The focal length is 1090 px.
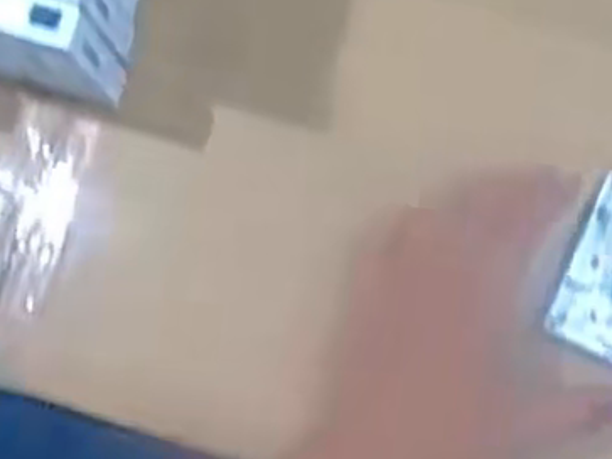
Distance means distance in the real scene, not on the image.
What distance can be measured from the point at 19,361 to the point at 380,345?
188mm

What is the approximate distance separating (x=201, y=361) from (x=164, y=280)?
0.152ft

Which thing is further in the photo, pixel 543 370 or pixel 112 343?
pixel 112 343

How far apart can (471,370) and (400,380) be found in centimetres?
3.4

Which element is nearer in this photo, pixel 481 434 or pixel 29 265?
pixel 481 434

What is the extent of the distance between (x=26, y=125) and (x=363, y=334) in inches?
8.08

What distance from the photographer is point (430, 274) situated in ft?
1.709

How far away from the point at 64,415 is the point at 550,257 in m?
0.261

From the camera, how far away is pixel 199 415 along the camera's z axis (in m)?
0.581

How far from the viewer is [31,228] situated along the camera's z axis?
0.575 metres

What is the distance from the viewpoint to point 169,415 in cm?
58.2

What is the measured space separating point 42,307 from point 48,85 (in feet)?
0.371

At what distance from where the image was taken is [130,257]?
22.87 inches

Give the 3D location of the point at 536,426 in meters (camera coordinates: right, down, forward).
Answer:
(0.108, 0.092, 0.502)

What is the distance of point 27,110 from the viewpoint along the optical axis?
0.575m

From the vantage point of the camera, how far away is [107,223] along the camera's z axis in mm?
579

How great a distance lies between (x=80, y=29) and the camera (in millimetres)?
508

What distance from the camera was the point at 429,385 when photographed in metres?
0.509

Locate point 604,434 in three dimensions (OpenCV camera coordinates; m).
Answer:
(0.140, 0.097, 0.499)

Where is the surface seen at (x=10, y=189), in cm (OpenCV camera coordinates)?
(-14.6, -2.0, 57.6)
